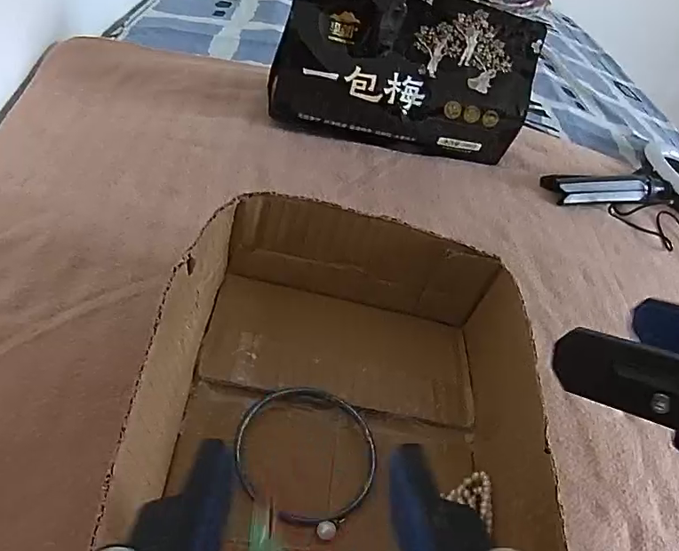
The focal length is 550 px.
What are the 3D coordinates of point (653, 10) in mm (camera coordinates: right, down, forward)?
(1041, -891, 1440)

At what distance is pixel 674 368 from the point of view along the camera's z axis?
0.121 meters

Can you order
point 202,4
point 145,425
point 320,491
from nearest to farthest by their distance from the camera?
1. point 145,425
2. point 320,491
3. point 202,4

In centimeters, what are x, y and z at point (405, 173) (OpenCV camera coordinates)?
(5.8, -8.9, 47.4)

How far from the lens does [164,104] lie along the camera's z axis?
462 millimetres

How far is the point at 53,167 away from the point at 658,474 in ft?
1.571

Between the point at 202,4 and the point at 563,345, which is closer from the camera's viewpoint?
the point at 563,345

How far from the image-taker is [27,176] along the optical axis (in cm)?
35.0

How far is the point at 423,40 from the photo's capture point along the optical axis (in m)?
0.445

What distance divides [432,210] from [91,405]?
0.991 feet

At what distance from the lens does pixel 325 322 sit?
12.52 inches

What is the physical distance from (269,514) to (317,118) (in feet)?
1.123

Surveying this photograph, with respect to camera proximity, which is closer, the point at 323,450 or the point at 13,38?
the point at 323,450

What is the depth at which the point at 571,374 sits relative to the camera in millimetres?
146

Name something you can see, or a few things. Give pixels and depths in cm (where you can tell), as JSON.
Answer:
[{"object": "cardboard box", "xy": [163, 363], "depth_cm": 22.5}, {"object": "pearl strand", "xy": [475, 491]}]

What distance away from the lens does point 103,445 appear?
23.4 centimetres

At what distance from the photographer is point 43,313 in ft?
0.903

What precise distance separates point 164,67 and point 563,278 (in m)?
0.419
